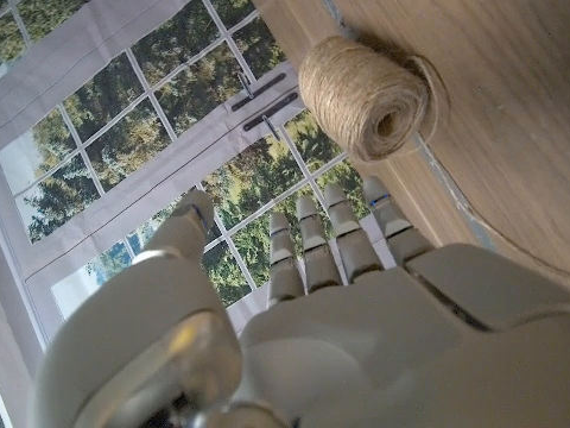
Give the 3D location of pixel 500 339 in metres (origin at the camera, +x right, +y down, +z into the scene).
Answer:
(0.041, 0.022, 0.051)

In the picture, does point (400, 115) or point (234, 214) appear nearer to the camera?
point (400, 115)

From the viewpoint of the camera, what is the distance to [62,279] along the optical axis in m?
0.57

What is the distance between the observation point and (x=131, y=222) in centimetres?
55.9

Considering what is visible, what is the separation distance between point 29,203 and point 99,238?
19.9 cm

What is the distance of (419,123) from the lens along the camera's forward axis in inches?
8.44

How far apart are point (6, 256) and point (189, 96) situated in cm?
54.5

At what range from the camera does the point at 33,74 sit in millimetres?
620

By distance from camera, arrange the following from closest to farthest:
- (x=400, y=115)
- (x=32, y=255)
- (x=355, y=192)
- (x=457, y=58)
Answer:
(x=457, y=58), (x=400, y=115), (x=355, y=192), (x=32, y=255)

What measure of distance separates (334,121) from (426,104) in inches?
2.74

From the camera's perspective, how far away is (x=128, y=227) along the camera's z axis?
0.56 metres

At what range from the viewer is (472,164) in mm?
205

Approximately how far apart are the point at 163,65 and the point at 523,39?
62.4 centimetres

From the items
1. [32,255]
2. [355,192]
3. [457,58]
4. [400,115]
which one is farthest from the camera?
[32,255]

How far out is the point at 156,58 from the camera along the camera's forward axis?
57.9 centimetres

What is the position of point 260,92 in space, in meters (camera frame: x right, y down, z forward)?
(-0.051, -0.228, 0.545)

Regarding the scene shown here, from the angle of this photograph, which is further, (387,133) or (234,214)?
(234,214)

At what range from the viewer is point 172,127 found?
0.56 meters

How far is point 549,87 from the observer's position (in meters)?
0.13

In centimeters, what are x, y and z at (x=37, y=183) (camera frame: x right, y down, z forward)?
(-57.3, -6.4, 59.5)

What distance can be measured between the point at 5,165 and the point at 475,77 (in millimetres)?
898

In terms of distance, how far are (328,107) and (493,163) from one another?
4.77 inches

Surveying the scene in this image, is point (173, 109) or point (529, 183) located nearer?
point (529, 183)
